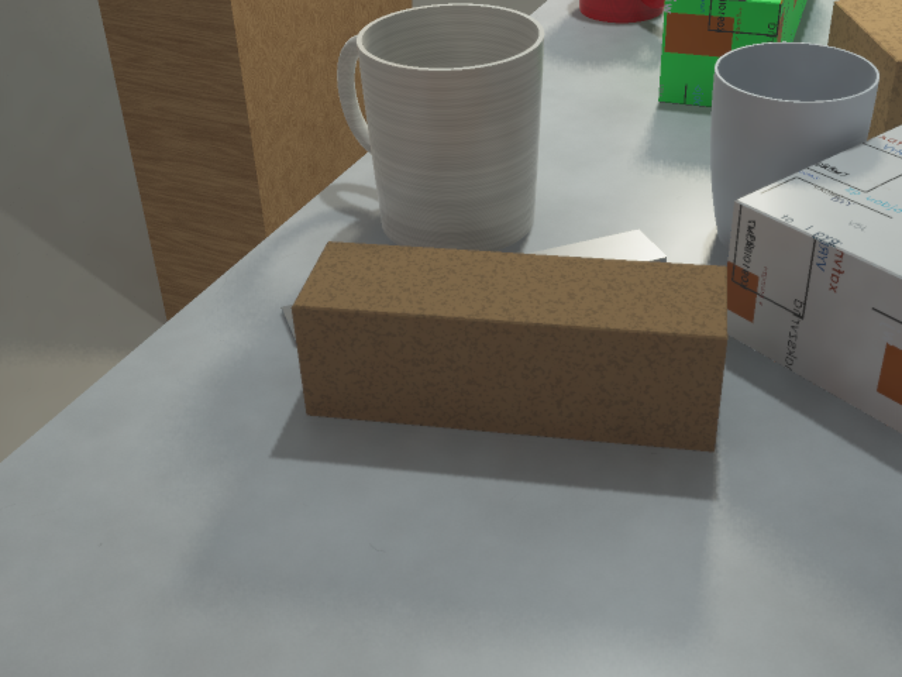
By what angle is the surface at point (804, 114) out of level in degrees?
about 90 deg

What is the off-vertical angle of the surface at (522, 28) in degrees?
about 2 deg

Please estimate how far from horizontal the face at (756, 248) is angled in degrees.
about 90 deg

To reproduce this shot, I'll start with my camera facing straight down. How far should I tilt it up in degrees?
about 55 deg

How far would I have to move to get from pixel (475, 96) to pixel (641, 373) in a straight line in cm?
about 17.3 cm

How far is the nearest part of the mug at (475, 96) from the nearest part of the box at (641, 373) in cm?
about 8.3 cm

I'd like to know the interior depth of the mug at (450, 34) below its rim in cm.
about 9.7 cm

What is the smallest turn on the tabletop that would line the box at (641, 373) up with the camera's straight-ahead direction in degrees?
about 78 deg

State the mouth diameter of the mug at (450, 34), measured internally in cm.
about 8.9 cm

